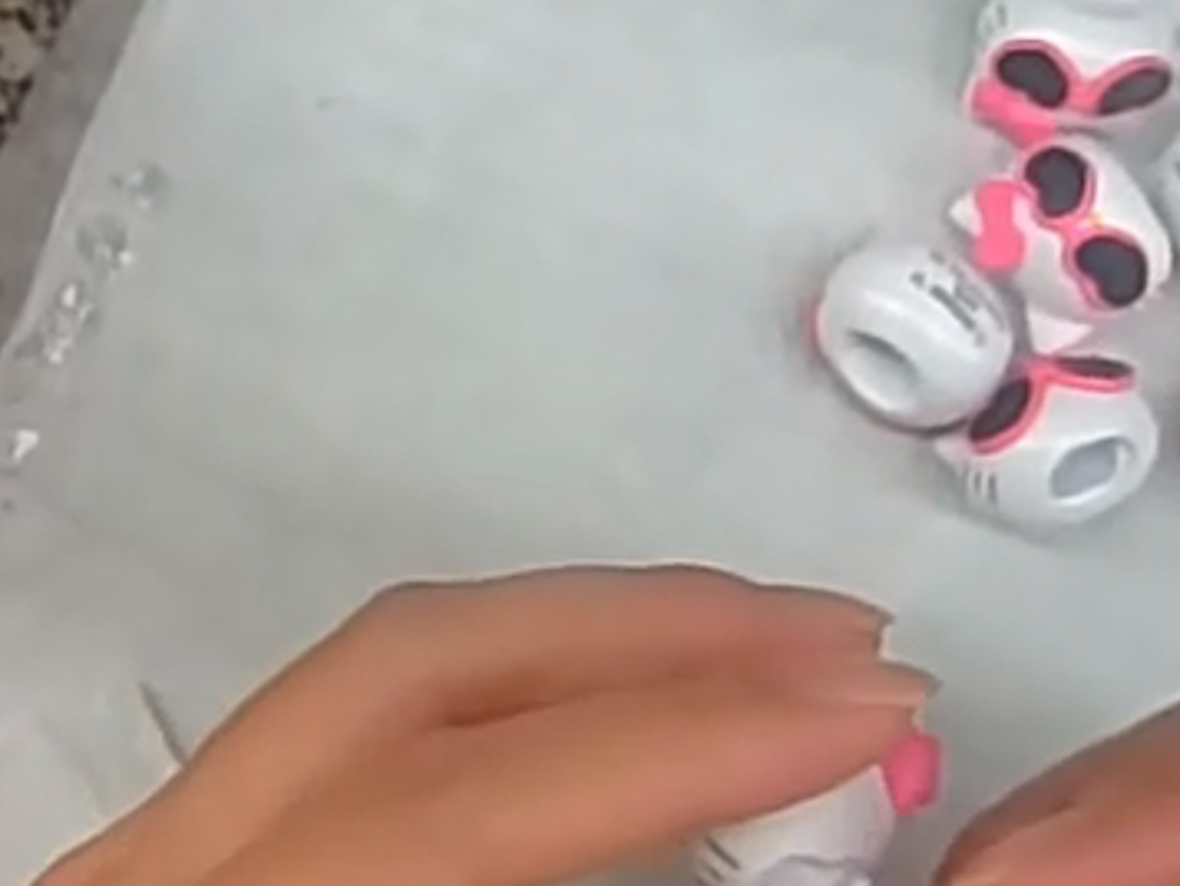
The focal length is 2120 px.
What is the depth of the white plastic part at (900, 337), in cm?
28.1
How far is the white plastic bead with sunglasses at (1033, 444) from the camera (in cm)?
28.2
